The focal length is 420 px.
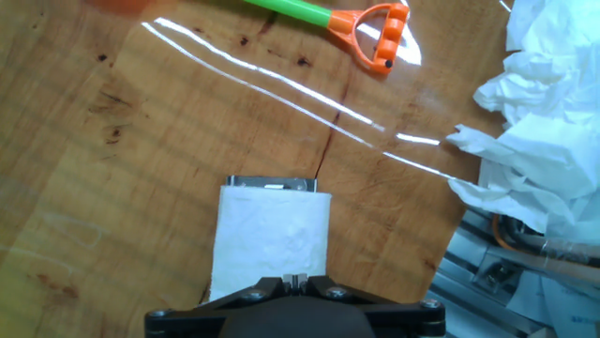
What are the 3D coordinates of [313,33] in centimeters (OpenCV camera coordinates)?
(1.3, -15.6, 50.2)

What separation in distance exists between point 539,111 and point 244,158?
31.8 centimetres

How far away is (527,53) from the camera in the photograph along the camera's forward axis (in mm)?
440

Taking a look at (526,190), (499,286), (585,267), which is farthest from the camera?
(499,286)

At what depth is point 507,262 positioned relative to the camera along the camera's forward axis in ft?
1.468

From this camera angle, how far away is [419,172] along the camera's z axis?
48.7 centimetres

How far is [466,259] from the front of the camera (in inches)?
18.92

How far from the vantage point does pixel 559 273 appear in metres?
0.347

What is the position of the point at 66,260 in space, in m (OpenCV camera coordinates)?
(-0.265, 0.106, 0.477)

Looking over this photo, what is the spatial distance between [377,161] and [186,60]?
0.253 meters

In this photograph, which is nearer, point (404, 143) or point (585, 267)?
point (585, 267)

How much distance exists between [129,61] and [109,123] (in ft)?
0.250

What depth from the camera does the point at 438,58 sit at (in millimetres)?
499

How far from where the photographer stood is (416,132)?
491 millimetres

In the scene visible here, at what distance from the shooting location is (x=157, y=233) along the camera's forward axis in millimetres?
480

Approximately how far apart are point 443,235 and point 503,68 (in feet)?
0.677

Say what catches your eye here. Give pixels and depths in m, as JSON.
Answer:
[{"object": "roll", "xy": [271, 234], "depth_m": 0.363}]

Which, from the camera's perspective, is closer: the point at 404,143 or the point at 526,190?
the point at 526,190
